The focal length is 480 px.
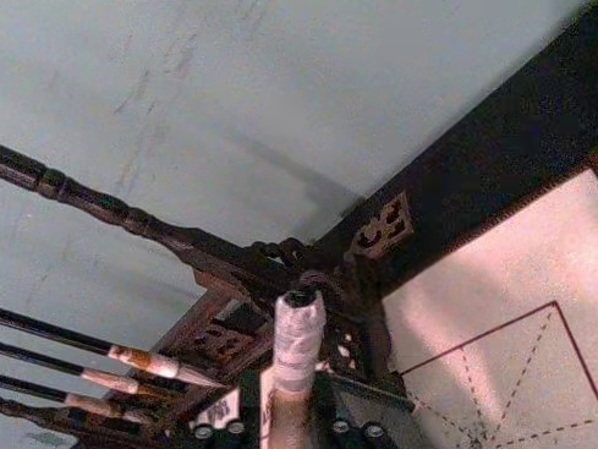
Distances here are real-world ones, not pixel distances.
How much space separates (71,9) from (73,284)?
0.284 meters

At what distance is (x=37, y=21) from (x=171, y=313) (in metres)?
0.321

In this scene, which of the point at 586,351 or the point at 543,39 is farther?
the point at 543,39

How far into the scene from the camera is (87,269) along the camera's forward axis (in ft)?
1.447

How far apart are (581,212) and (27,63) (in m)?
0.310

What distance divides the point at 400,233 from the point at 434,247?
0.098ft

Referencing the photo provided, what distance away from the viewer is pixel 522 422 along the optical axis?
207mm

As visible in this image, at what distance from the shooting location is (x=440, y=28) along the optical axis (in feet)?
0.926

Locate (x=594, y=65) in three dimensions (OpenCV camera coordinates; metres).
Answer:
(0.150, -0.081, 0.256)

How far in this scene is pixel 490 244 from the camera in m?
0.257

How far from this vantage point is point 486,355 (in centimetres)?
23.4

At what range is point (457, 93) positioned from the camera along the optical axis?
0.315 meters

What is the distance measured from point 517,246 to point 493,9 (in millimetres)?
134

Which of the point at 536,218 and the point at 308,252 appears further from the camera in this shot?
the point at 308,252

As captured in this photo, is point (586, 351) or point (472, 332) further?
point (472, 332)

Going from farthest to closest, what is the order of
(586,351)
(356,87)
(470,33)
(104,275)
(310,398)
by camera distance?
1. (104,275)
2. (356,87)
3. (470,33)
4. (586,351)
5. (310,398)

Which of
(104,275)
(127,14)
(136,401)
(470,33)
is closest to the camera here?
(127,14)

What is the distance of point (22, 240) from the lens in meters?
0.405

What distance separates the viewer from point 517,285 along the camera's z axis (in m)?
0.234

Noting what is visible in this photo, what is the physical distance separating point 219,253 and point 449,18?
0.604 feet

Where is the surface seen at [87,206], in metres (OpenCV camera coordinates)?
(-0.095, -0.008, 0.210)

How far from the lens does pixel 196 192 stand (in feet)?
1.216

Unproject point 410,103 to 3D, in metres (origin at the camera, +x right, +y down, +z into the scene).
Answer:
(0.072, -0.078, 0.319)
